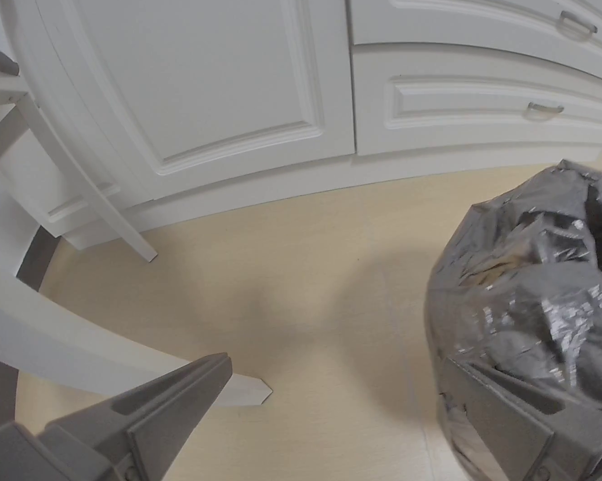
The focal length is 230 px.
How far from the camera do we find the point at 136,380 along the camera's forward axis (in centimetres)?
10.7

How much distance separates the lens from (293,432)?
24.1 cm

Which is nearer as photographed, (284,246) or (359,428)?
(359,428)

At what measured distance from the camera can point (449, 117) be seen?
323mm

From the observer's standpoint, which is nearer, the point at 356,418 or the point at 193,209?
the point at 356,418

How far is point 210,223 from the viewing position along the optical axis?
1.596ft

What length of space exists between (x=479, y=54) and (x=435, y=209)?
0.900 feet

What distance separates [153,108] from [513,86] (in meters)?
0.583

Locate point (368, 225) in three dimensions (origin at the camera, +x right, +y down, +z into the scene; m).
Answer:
(0.118, -0.026, 0.399)

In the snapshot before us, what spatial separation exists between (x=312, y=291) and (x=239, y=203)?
9.65 inches

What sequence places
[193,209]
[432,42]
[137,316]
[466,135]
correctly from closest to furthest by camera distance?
[432,42], [466,135], [137,316], [193,209]

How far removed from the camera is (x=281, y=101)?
309 millimetres

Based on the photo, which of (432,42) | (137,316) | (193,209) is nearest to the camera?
(432,42)

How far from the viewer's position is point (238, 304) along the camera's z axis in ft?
1.199

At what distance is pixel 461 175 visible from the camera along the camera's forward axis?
421 mm

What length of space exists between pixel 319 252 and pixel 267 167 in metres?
0.173

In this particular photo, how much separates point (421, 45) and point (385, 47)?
5.1cm

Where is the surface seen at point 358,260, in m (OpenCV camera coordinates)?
(0.091, 0.032, 0.364)

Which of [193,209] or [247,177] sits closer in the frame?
[247,177]

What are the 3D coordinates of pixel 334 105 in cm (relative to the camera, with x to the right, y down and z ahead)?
(4.5, -20.1, 31.5)

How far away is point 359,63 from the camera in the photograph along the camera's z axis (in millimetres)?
263

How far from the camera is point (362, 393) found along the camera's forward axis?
25.1 cm

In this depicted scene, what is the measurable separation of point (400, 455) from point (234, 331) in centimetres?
28.2
